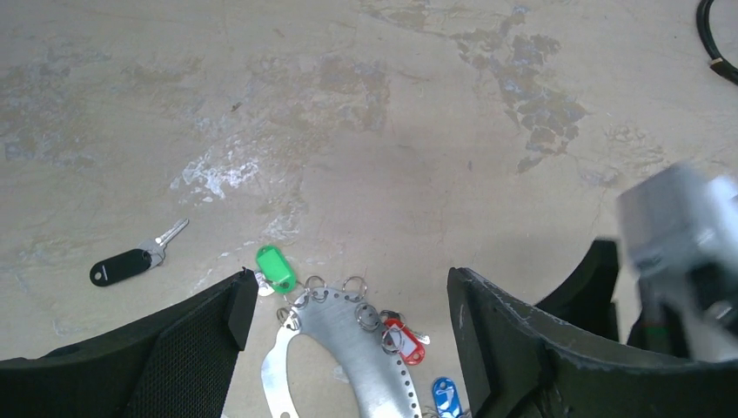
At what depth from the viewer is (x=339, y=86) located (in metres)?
0.382

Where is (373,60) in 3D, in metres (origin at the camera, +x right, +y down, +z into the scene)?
(-0.001, -0.160, 0.394)

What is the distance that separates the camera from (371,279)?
0.349 metres

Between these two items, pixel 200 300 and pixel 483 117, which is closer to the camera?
pixel 200 300

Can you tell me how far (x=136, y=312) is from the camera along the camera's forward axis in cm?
31.4

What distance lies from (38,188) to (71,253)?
6.6cm

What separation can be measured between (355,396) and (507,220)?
0.732 ft

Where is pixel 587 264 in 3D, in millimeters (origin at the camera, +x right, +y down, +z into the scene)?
(112, 27, 196)

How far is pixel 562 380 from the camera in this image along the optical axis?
0.208 feet

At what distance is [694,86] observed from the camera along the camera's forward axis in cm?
45.3

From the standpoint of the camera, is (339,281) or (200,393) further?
(339,281)

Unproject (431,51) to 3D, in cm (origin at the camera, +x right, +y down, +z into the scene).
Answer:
(6.2, -17.5, 40.7)

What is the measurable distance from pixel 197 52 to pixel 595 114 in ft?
1.421

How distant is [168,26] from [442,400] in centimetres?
44.5

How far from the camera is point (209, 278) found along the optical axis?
0.328m

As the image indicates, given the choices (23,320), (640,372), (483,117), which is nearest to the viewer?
(640,372)

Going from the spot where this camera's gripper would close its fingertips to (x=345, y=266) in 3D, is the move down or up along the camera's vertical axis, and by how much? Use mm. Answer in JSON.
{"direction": "down", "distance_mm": 26}

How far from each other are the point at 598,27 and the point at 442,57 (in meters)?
0.209

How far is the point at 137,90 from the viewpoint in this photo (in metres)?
0.351

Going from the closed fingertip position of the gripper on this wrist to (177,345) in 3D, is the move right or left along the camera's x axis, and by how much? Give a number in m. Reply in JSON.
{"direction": "left", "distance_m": 0.037}

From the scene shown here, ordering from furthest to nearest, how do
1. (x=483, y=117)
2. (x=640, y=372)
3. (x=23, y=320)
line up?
(x=483, y=117), (x=23, y=320), (x=640, y=372)

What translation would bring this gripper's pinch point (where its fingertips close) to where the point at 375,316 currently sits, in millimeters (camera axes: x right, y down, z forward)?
(9, 71, 193)

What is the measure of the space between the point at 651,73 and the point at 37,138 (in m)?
0.654

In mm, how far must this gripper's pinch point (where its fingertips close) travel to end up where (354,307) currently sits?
203

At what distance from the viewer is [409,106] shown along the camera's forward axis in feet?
1.278

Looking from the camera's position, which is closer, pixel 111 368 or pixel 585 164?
pixel 111 368

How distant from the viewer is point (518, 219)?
0.383 m
